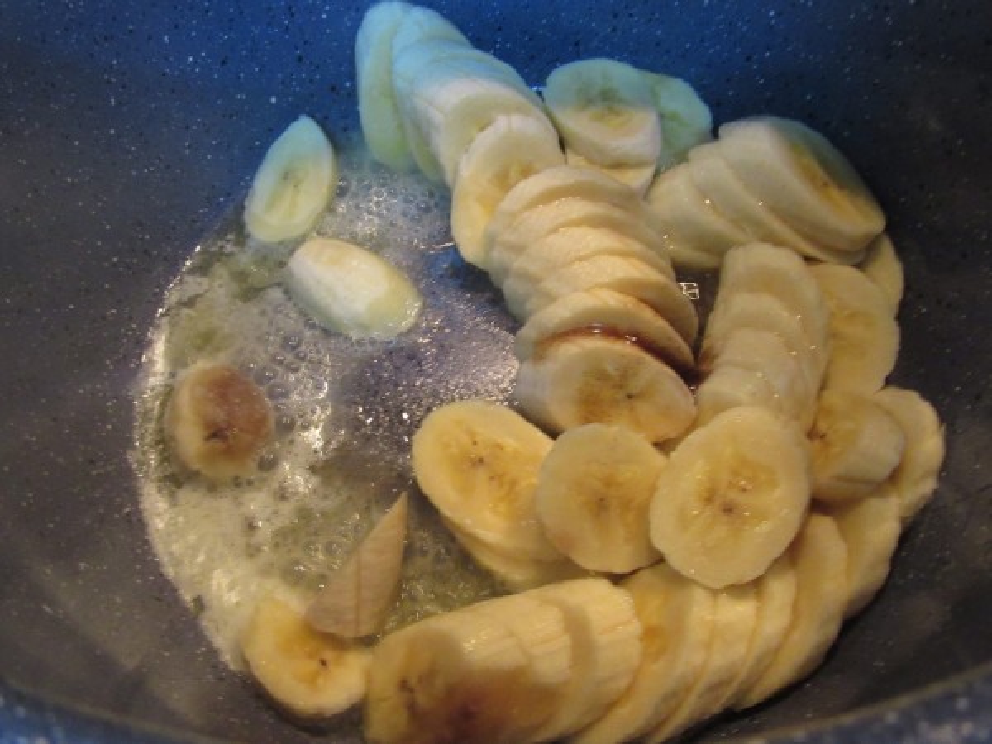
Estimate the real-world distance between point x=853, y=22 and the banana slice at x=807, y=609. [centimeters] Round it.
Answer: 15 centimetres.
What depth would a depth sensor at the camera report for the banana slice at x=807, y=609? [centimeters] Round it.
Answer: 34 centimetres.
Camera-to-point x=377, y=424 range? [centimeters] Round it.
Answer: 40 centimetres.
